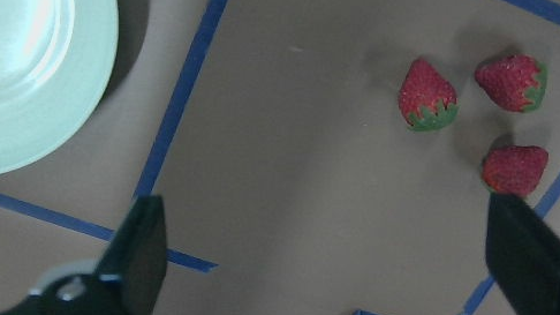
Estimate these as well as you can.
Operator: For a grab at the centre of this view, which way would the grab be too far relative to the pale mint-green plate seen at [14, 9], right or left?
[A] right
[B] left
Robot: [A]
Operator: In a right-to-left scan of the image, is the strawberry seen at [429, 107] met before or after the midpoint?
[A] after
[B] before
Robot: [B]
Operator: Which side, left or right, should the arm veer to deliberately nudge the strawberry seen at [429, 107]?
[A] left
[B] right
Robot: [B]
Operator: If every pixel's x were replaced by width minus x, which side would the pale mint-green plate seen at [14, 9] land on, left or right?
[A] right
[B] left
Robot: [A]
